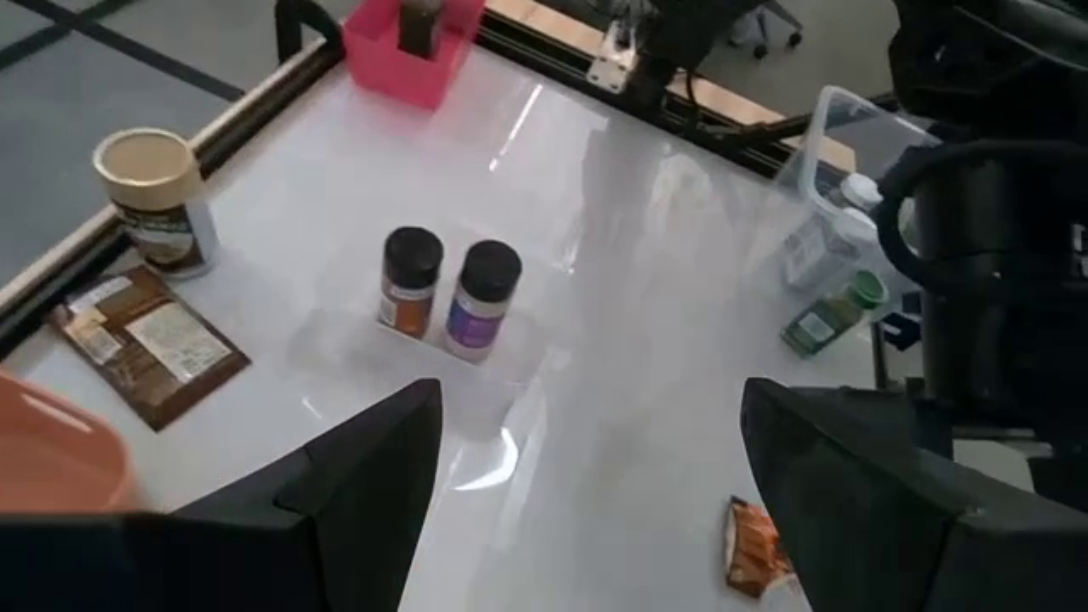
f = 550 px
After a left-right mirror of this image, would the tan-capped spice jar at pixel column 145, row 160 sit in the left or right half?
Right
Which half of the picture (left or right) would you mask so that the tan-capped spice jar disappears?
Left
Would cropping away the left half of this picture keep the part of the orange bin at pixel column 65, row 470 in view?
No
